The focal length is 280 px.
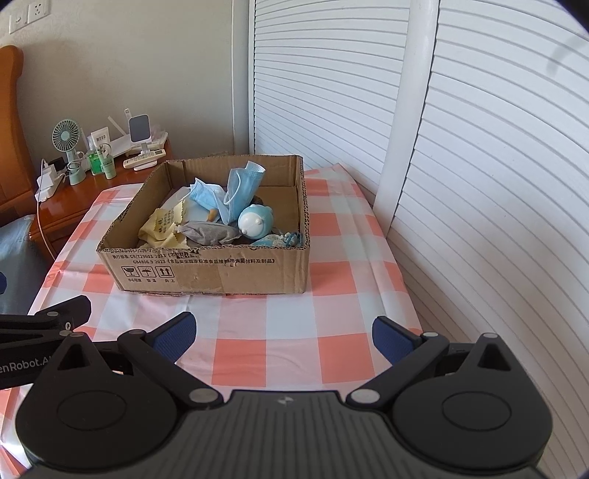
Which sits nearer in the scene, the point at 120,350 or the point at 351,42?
the point at 120,350

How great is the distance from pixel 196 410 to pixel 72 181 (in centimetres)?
92.8

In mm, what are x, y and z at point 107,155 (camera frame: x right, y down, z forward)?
(-514, -276, 627)

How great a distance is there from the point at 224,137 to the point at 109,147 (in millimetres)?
525

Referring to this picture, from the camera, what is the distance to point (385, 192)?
443 mm

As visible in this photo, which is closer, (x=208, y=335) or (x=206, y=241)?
(x=208, y=335)

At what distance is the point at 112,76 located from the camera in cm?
66.5

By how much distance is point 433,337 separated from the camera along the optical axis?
90mm

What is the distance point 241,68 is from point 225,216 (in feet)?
2.645

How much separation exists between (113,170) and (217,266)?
2.061ft

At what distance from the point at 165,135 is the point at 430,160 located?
0.846 meters

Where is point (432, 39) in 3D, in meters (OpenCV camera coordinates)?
(0.193, -0.282, 0.242)

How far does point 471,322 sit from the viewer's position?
34.2 cm

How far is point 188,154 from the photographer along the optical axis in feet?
3.379

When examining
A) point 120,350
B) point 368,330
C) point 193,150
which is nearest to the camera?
point 120,350

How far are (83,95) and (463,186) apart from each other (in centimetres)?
111.4

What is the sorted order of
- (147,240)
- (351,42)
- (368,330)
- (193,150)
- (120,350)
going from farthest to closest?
(193,150) → (351,42) → (147,240) → (368,330) → (120,350)

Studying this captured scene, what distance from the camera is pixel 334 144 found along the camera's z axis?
1.965 feet

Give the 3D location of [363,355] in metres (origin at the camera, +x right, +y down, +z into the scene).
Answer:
(0.081, 0.110, 0.272)

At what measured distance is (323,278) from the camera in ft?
1.154

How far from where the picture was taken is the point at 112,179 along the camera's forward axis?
66.8 centimetres

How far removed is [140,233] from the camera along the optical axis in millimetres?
366
